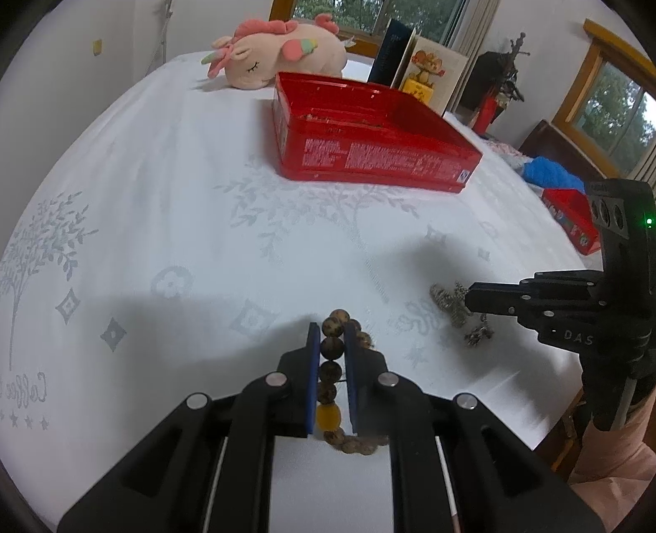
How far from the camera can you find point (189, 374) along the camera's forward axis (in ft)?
0.417

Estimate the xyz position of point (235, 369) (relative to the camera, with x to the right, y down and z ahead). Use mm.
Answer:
(-55, 61, 136)

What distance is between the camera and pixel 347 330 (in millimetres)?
112

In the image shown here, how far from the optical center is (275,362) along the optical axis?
0.473ft

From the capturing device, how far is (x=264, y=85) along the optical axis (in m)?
0.424

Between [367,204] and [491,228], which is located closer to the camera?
[367,204]

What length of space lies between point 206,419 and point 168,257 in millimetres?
150

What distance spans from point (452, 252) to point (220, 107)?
404mm

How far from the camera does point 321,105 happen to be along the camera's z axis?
1.263ft

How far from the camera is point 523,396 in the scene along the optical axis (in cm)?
15.3

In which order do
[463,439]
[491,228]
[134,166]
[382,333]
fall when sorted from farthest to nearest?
[491,228]
[134,166]
[382,333]
[463,439]

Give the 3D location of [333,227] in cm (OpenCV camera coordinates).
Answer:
(0.4, -3.3, 21.9)

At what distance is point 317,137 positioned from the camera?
213 mm

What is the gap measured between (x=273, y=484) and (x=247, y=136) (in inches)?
13.73

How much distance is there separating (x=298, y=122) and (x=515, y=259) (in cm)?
29.2

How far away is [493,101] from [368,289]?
269.0 centimetres

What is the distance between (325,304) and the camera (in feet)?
0.573

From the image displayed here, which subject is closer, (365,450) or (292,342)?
(365,450)

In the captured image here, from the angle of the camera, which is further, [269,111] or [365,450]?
[269,111]

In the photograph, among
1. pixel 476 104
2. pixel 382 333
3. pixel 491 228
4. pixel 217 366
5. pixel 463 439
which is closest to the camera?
pixel 463 439

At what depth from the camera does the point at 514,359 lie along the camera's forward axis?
0.573 feet

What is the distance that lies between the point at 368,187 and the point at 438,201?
0.092 metres

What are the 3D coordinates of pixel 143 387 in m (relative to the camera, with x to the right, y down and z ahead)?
(-0.113, 0.073, 0.113)
